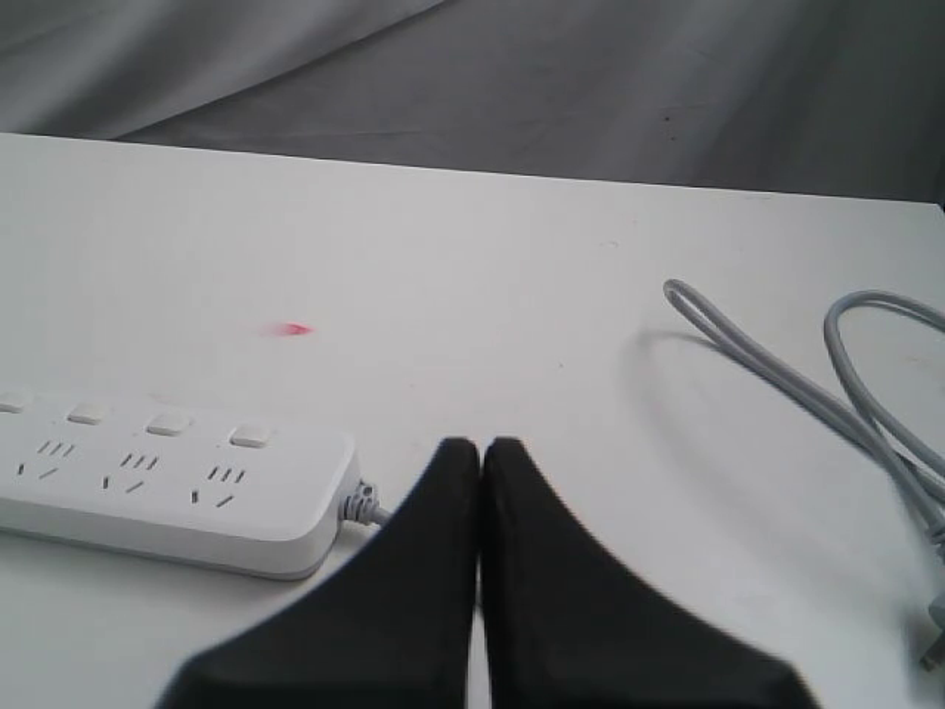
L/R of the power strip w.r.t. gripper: Left.
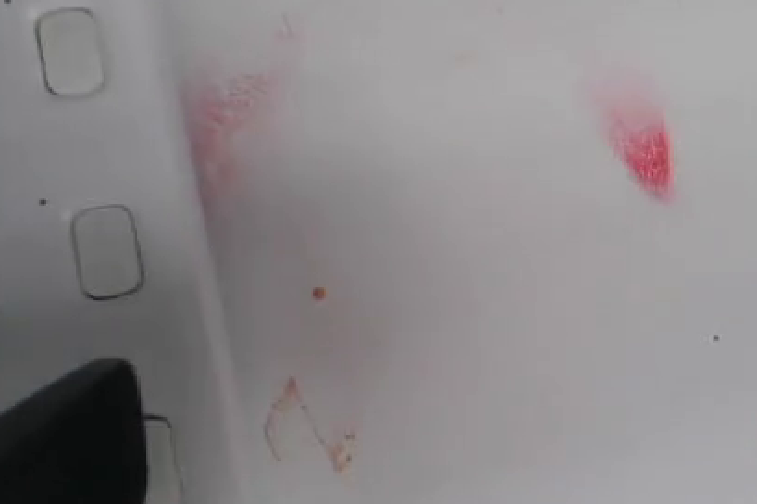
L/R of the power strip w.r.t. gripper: Left.
